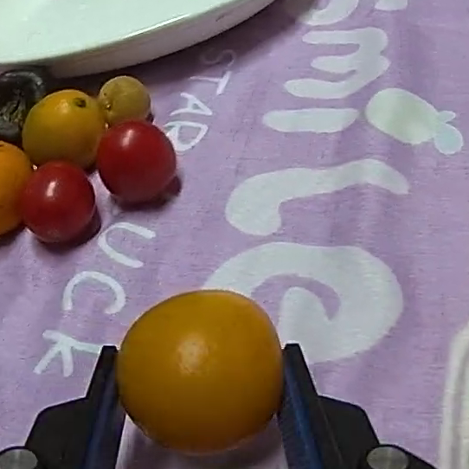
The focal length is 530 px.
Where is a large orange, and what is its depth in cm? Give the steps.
Location: (200, 366)
Opposite edges: (116, 376), (281, 367)
Apparent span = √((281 - 116)² + (376 - 367)²) = 165 px
Physical span ≈ 3.4 cm
Depth = focal length × physical span / apparent span = 530 × 3.4 / 165 = 10.9 cm
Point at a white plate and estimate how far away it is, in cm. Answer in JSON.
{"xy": [132, 15], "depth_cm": 31.1}
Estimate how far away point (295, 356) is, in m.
0.113
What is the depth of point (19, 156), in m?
0.205
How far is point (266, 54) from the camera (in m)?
0.260
